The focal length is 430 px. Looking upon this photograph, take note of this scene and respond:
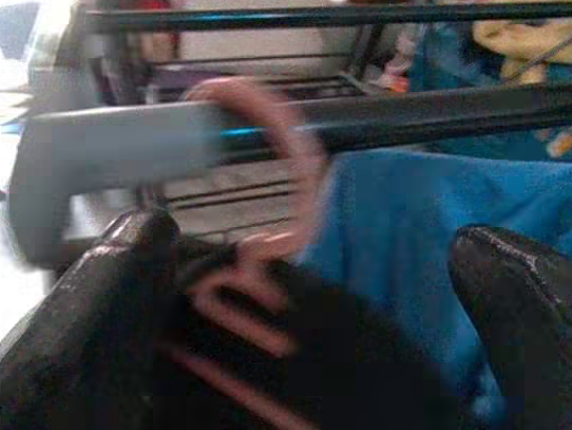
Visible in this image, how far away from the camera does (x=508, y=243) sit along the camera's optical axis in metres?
0.083

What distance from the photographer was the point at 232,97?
4.84 inches

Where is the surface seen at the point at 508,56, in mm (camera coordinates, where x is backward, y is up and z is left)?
(-766, 291, -407)

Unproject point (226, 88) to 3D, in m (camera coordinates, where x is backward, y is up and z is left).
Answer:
(-0.123, 0.037, 0.017)

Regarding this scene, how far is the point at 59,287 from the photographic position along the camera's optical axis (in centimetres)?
6.6

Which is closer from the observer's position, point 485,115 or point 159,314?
point 159,314

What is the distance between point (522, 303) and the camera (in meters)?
0.072

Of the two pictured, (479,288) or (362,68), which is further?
(362,68)

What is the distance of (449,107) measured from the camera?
15.9 centimetres

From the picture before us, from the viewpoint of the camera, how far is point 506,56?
773mm

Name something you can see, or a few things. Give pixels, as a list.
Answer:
- grey end cap (109, 151)
- pink hanger (308, 172)

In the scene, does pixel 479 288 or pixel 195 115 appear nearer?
pixel 479 288

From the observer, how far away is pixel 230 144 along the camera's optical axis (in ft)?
0.413

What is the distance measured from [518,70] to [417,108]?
730 millimetres

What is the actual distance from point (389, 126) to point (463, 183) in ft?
0.556

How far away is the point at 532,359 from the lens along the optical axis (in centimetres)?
7.0

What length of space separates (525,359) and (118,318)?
0.068 m

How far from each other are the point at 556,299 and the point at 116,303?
6.9 centimetres
